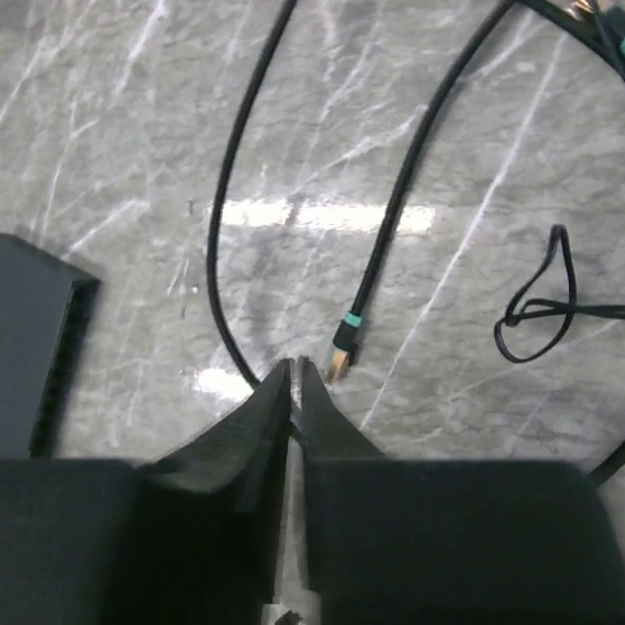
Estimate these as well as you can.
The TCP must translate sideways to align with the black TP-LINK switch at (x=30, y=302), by 7.9 inches to the left.
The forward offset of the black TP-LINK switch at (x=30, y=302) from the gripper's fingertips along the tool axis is 6.1 inches.
